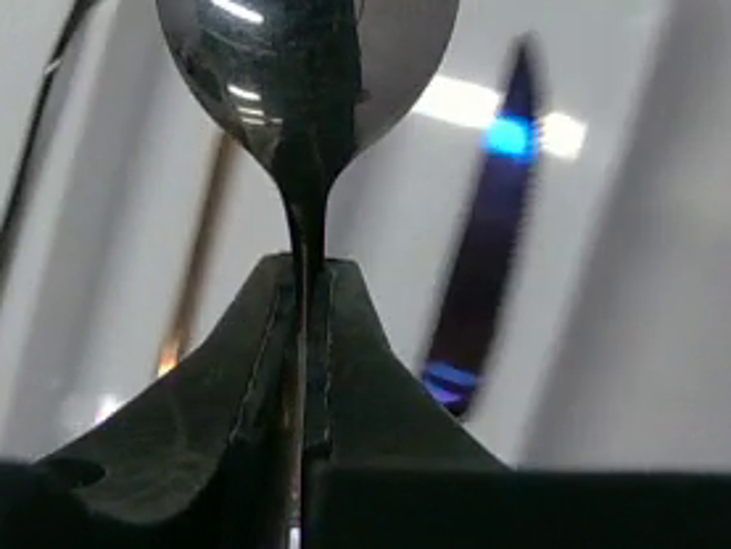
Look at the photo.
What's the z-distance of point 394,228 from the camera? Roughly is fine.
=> 33 cm
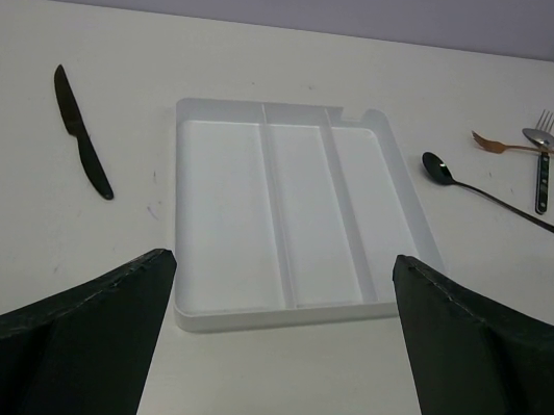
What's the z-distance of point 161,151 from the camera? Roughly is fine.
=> 47 cm
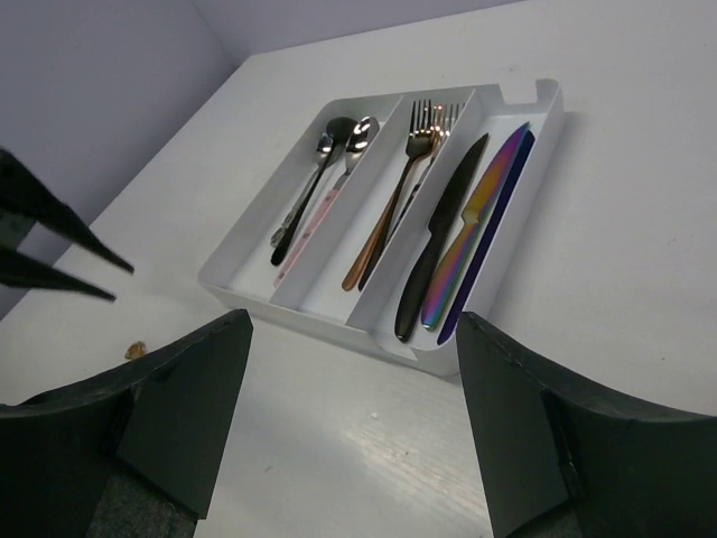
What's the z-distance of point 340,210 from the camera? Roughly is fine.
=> 40 cm
